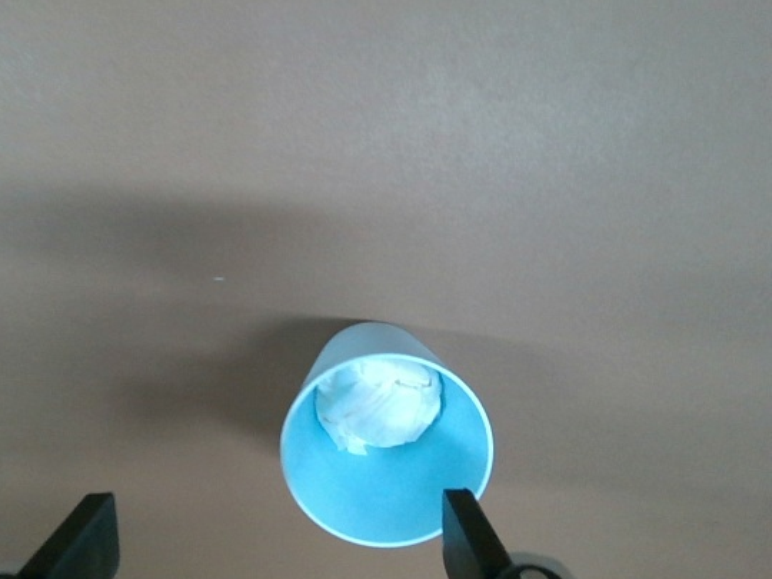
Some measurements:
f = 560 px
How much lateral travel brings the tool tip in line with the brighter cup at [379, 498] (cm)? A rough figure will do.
Right: 4 cm.
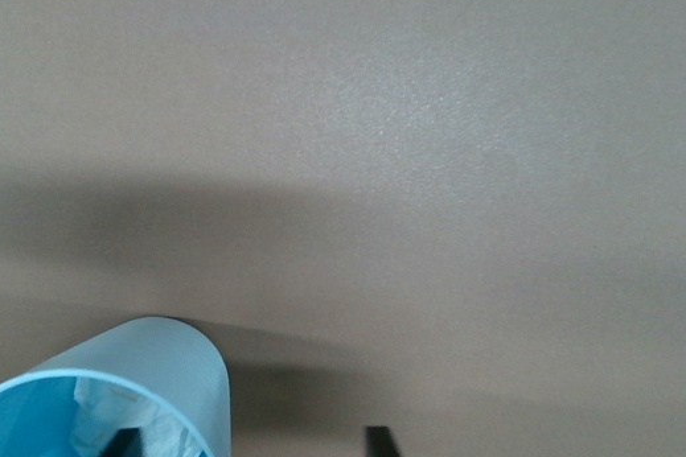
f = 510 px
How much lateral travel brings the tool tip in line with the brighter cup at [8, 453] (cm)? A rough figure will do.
Left: 8 cm.
